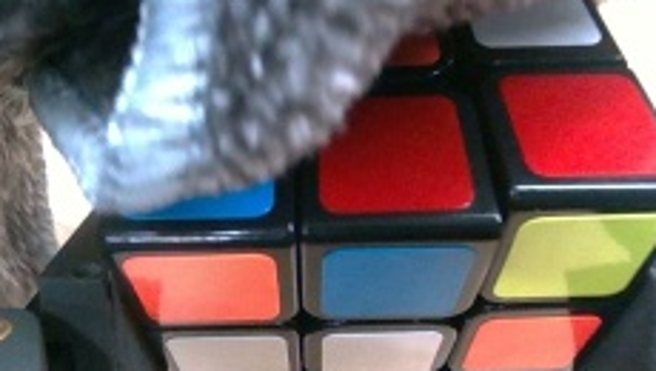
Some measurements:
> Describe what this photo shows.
A close-up shows a black-framed puzzle with red, blue, orange, white and yellow-green squares. A grey, furry-looking material covers part of it from the upper left. Dark gripper parts show at the lower left and right edges, with a pale surface behind.
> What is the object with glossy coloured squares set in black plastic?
A Rubik's-style puzzle cube
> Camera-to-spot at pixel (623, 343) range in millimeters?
Estimated at 81 mm.
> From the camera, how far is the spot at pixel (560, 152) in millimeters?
Its depth is about 67 mm.
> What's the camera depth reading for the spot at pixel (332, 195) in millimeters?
Looks like 66 mm.
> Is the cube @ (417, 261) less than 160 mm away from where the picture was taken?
yes
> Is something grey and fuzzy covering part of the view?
Yes, a grey, fuzzy-looking thing hangs across the upper left.
